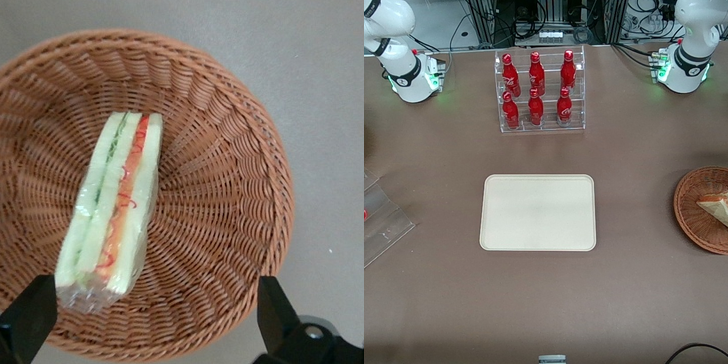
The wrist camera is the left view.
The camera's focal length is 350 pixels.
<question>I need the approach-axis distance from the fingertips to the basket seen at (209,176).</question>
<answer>Along where the gripper points, the separation between its tips and the basket seen at (209,176) is 16.1 cm.</answer>
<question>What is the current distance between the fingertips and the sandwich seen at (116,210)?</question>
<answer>Right now, the sandwich seen at (116,210) is 9.0 cm from the gripper tips.</answer>
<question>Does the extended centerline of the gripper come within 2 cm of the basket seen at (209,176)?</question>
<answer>no</answer>
